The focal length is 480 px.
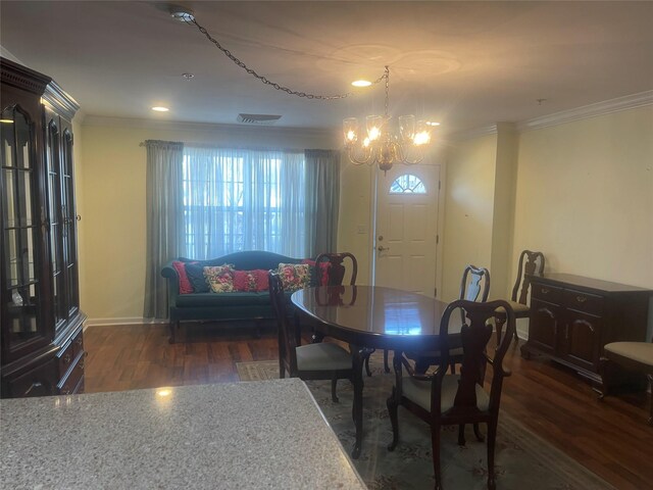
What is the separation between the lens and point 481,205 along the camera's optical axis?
18.6 ft

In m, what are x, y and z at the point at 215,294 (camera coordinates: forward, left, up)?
(5.09, 1.18, -0.53)

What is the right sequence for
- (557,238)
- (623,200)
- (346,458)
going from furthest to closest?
(557,238), (623,200), (346,458)

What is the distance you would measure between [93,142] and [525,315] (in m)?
4.98

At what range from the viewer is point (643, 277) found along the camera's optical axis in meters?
3.90

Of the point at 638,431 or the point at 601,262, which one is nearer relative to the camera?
the point at 638,431

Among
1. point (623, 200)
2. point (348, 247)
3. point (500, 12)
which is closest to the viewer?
point (500, 12)

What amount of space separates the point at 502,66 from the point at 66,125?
273 centimetres

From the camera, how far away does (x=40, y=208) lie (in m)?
2.27

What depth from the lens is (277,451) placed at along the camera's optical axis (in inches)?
40.9

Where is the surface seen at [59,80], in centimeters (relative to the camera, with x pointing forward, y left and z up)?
(363, 204, 126)

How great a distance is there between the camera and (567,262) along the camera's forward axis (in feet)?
15.3

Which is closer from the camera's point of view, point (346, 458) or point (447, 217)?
point (346, 458)

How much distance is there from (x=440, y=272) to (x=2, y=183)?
18.0 ft

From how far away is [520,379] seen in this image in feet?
13.1

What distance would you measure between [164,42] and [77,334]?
1798 mm

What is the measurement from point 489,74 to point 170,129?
146 inches

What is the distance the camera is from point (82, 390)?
3.06 m

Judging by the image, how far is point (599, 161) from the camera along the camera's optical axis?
14.1 ft

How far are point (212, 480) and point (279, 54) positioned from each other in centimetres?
254

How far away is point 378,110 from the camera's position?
4543 mm

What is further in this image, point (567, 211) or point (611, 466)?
point (567, 211)

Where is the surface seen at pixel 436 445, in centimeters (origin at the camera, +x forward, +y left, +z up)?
(239, -55, -101)
